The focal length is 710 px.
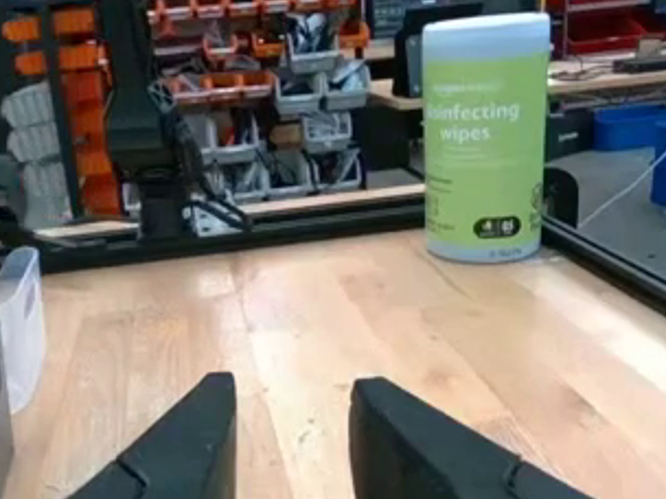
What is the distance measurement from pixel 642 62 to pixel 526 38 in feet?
6.684

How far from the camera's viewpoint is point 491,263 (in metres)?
0.681

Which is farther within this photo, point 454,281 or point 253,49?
point 253,49

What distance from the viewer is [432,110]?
2.195ft

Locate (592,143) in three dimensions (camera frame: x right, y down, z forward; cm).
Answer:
(119.8, -49.6, 359.5)

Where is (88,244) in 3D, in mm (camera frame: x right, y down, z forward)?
(-267, -6, 745)

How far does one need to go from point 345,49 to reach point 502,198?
1.725 m

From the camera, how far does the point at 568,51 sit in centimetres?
381.8

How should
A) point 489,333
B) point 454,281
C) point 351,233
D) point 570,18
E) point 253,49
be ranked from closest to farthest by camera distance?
point 489,333 < point 454,281 < point 351,233 < point 253,49 < point 570,18

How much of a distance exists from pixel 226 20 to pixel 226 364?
6.166 feet

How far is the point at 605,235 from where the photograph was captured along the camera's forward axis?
313.3 cm

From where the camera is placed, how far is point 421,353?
520mm

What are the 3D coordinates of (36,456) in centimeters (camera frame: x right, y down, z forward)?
(-18.3, 12.8, 41.0)

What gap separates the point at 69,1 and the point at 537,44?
2211mm

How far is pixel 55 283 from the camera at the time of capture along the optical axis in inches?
28.06

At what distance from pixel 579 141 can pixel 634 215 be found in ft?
1.614

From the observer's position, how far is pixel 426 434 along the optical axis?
0.082 metres

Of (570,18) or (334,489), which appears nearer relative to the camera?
(334,489)

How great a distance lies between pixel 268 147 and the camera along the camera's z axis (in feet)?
7.551

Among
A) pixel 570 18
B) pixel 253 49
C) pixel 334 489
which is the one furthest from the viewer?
pixel 570 18

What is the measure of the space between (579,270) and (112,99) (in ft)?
1.507

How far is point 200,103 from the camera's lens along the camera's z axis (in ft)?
7.258

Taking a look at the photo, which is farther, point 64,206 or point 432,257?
point 64,206
